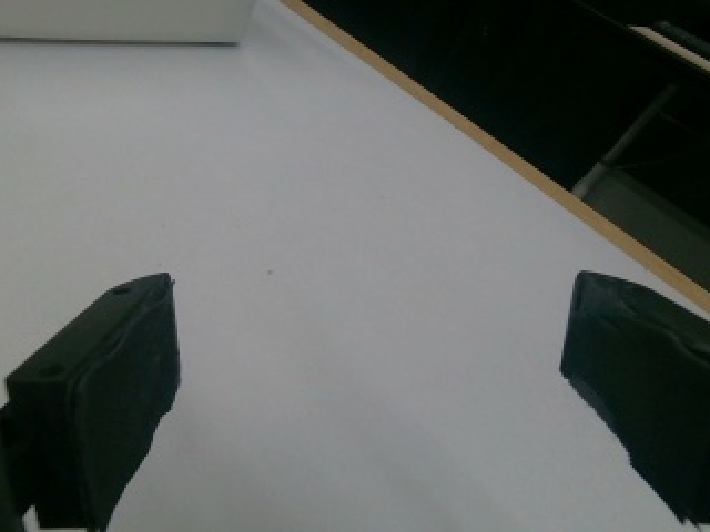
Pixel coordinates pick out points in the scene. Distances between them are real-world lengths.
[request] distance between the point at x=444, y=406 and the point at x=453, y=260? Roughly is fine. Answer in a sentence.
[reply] The 3D distance between the point at x=444, y=406 and the point at x=453, y=260 comes to 11 cm.
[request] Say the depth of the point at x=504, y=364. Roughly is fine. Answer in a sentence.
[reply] Measured from the camera, the point at x=504, y=364 is 24 cm away.
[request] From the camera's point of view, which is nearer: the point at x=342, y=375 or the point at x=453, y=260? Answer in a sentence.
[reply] Looking at the point at x=342, y=375 and the point at x=453, y=260, the camera sits closer to the point at x=342, y=375.
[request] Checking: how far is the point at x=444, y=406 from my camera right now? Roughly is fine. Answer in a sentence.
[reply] Judging by eye, the point at x=444, y=406 is 21 cm from the camera.
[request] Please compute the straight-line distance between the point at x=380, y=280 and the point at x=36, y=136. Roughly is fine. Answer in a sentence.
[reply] In the real scene, the point at x=380, y=280 and the point at x=36, y=136 are separated by 19 cm, point to point.
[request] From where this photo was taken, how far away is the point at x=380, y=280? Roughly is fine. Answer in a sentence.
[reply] The z-distance from the camera to the point at x=380, y=280 is 25 cm.
